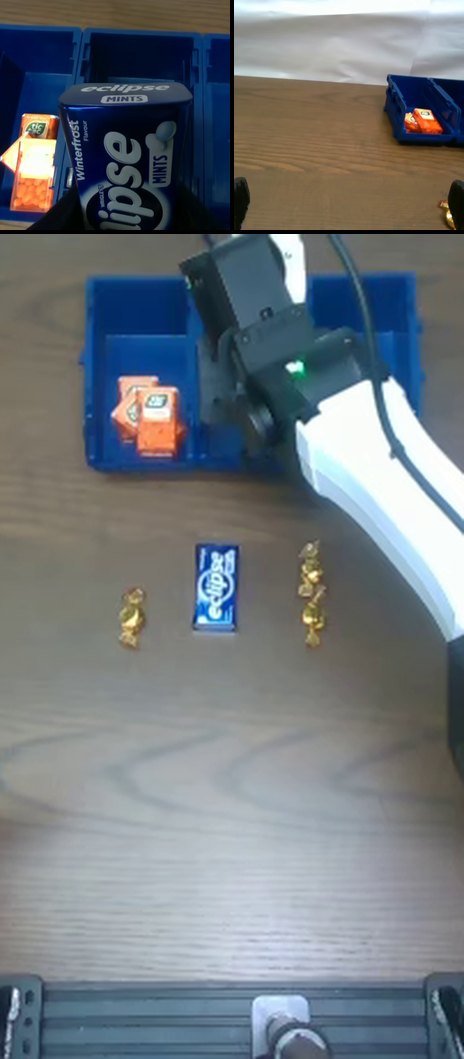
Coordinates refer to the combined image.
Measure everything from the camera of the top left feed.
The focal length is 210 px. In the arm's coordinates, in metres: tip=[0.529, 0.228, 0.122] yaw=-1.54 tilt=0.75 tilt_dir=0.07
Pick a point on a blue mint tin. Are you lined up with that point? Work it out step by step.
Blue mint tin: pixel (126, 159)
Where the gripper would land if it went straight down: (135, 181)
Offset right in the picture ≈ -0.001 m
Offset up in the picture ≈ 0.008 m
Picture right, in the arm's axes = (cos(yaw), sin(yaw)) = (cos(-1.54), sin(-1.54)) = (0.031, -1.000)
Picture up, in the arm's axes = (-sin(yaw), cos(yaw)) = (1.000, 0.031)
Move = offset right · picture right + offset up · picture up = -0.001 · (0.031, -1.000) + 0.008 · (1.000, 0.031) = (0.008, 0.001) m
New position = tip + move = (0.529, 0.228) + (0.008, 0.001) = (0.537, 0.229) m
Length of the move = √(0.008² + 0.001²) = 0.008 m
Lined up (within 0.02 m)? 0.008 < 0.02, so yes
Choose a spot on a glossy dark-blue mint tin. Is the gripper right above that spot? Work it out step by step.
Glossy dark-blue mint tin: pixel (122, 172)
Where the gripper would land if it went straight down: (135, 181)
Offset right in the picture ≈ -0.002 m
Offset up in the picture ≈ 0.004 m
Picture right, in the arm's axes = (cos(yaw), sin(yaw)) = (cos(-1.54), sin(-1.54)) = (0.031, -1.000)
Picture up, in the arm's axes = (-sin(yaw), cos(yaw)) = (1.000, 0.031)
Move = offset right · picture right + offset up · picture up = -0.002 · (0.031, -1.000) + 0.004 · (1.000, 0.031) = (0.004, 0.002) m
New position = tip + move = (0.529, 0.228) + (0.004, 0.002) = (0.533, 0.230) m
Length of the move = √(0.004² + 0.002²) = 0.004 m
Lined up (within 0.02 m)? 0.004 < 0.02, so yes
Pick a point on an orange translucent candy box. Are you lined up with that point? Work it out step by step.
Orange translucent candy box: pixel (33, 172)
Where the gripper would land if it went straight down: (135, 181)
Offset right in the picture ≈ -0.093 m
Offset up in the picture ≈ 0.001 m
Picture right, in the arm's axes = (cos(yaw), sin(yaw)) = (cos(-1.54), sin(-1.54)) = (0.031, -1.000)
Picture up, in the arm's axes = (-sin(yaw), cos(yaw)) = (1.000, 0.031)
Move = offset right · picture right + offset up · picture up = -0.093 · (0.031, -1.000) + 0.001 · (1.000, 0.031) = (-0.002, 0.093) m
New position = tip + move = (0.529, 0.228) + (-0.002, 0.093) = (0.527, 0.321) m
Length of the move = √((-0.002)² + 0.093²) = 0.093 m
Lined up (within 0.02 m)? 0.093 ≥ 0.02, so no
